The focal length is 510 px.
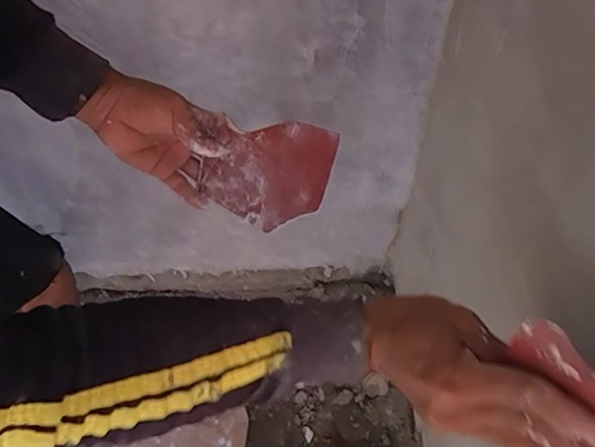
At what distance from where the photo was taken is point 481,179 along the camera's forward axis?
1.672ft

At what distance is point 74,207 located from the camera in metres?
0.921

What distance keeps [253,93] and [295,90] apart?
2.38 inches

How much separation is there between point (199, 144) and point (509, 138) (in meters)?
0.289

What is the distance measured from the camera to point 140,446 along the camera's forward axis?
95.3cm

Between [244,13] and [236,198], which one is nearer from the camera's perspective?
[236,198]

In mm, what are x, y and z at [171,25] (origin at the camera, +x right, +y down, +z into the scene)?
(-157, -247, 636)

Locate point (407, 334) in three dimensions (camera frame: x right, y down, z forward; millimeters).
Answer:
(76, 77, 351)

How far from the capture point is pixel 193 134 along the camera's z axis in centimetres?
50.2

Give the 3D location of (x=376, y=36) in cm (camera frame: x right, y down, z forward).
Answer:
(10.0, -23.6, 64.5)

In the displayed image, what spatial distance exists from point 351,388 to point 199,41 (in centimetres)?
70.7

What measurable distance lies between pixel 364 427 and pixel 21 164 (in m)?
0.769

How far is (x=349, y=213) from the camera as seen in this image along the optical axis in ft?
3.024

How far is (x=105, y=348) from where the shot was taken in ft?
1.062

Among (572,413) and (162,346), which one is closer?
(572,413)

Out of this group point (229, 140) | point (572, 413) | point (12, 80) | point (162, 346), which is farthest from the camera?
point (229, 140)

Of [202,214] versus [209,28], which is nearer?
[209,28]

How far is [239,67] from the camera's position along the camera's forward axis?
2.264 feet

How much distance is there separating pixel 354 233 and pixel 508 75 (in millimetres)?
557

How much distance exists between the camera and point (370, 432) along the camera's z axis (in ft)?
3.159

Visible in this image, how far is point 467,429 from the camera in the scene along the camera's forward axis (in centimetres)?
32.9

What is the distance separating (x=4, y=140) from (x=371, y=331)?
2.298 feet

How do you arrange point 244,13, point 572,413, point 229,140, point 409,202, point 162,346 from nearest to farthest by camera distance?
point 572,413
point 162,346
point 229,140
point 244,13
point 409,202
